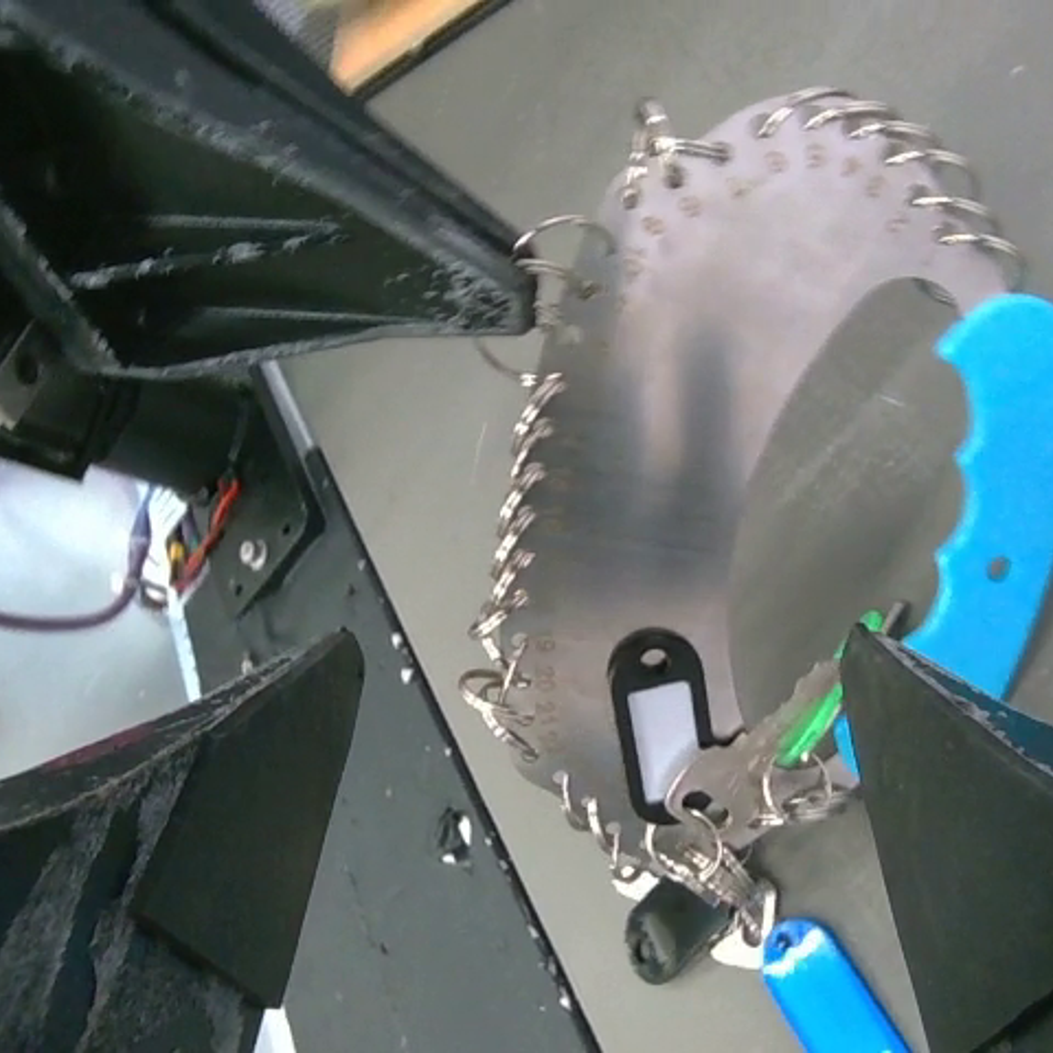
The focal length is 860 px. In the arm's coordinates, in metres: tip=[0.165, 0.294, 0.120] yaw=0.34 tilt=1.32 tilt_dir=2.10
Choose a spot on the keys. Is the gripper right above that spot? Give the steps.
Keys: pixel (681, 736)
Going straight down, the gripper lands at: (758, 704)
Gap right in the picture ≈ -0.015 m
Gap up in the picture ≈ -0.007 m
Picture right, in the arm's axes = (cos(yaw), sin(yaw)) = (cos(0.34), sin(0.34)) = (0.943, 0.333)
Picture up, in the arm's axes = (-sin(yaw), cos(yaw)) = (-0.333, 0.943)
Move = gap right × picture right + gap up × picture up = -0.015 × (0.943, 0.333) + (-0.007) × (-0.333, 0.943) = (-0.012, -0.012) m
Goal = tip + move = (0.165, 0.294) + (-0.012, -0.012) = (0.153, 0.282) m
Distance to move = √((-0.012)² + (-0.012)²) = 0.017 m
Lined up (within 0.02 m)? 0.017 < 0.02, so yes
